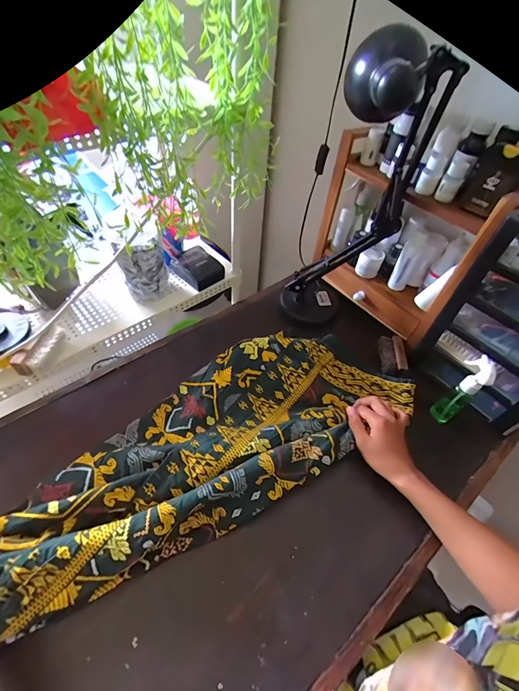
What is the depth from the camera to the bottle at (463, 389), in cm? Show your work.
Edges: (430, 414), (493, 362)
Physical size parallel to the image plane ~ 14.4 cm
Apparent size = sqrt((493 - 430)**2 + (414 - 362)**2) = 82 px
Focal length ~ 320 px
Distance = focal length * physical size / apparent size = 320 * 14.4 / 82 = 56.2 cm
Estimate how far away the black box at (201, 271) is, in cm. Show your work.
Edges: (183, 251), (219, 282)
Physical size parallel to the image plane ~ 10.1 cm
Apparent size = sqrt((219 - 183)**2 + (282 - 251)**2) = 48 px
Distance = focal length * physical size / apparent size = 320 * 10.1 / 48 = 67.3 cm
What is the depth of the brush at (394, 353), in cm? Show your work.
Edges: (394, 335), (394, 375)
Physical size parallel to the image plane ~ 8.5 cm
Apparent size = 375 - 335 = 40 px
Distance = focal length * physical size / apparent size = 320 * 8.5 / 40 = 68.0 cm
